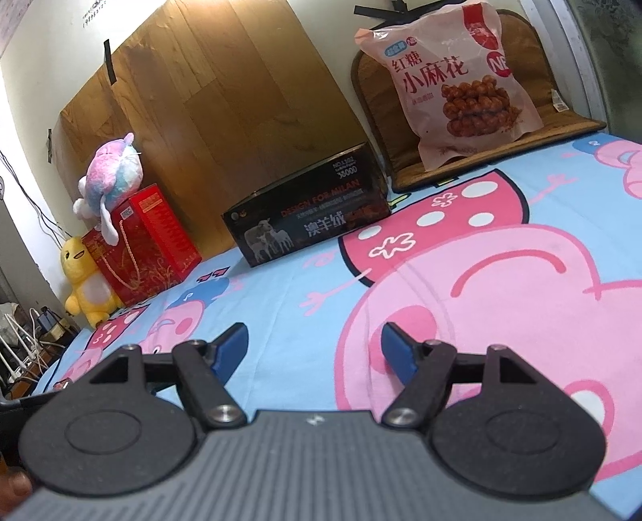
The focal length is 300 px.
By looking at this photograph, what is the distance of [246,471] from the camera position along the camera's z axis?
1.57 inches

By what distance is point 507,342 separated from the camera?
11.5 centimetres

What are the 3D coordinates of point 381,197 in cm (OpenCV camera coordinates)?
(7.5, -6.3, 31.4)

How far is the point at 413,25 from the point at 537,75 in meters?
0.252

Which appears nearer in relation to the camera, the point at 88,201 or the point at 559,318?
the point at 559,318

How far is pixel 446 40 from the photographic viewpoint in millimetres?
291

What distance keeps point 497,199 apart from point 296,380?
22.1 centimetres

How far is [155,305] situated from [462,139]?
545 millimetres

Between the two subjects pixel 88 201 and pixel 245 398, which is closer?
pixel 245 398

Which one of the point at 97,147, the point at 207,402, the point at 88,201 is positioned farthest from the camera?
the point at 97,147

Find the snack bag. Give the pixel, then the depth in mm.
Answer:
(453, 80), 304 mm

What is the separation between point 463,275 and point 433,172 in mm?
223

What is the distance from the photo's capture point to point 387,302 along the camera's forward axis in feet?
0.618

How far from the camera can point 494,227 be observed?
0.634 feet

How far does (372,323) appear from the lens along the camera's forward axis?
0.178 m

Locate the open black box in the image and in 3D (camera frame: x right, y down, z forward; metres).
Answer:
(309, 218), at (-0.003, -0.042, 0.339)

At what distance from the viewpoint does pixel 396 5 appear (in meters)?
0.339

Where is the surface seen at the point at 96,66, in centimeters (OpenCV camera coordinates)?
(-48.0, -42.2, 43.0)

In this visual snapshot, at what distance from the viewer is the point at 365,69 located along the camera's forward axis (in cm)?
39.9
